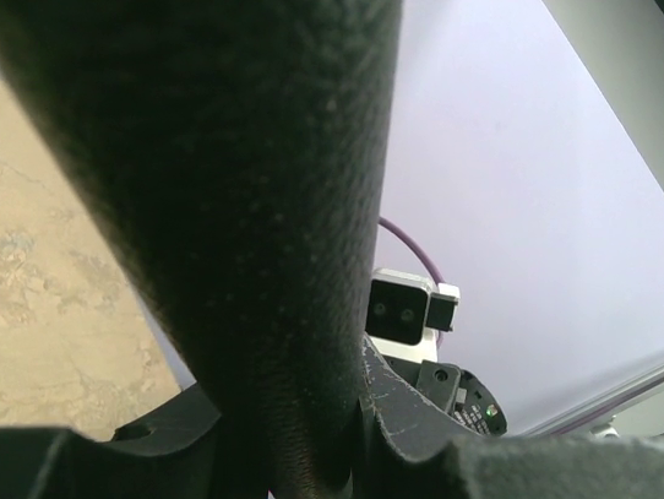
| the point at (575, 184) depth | 0.81 m. |
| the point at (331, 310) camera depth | 0.06 m. |
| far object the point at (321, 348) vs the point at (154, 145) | The point at (321, 348). |
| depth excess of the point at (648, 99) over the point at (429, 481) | 2.20 m. |
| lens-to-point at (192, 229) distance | 0.05 m. |
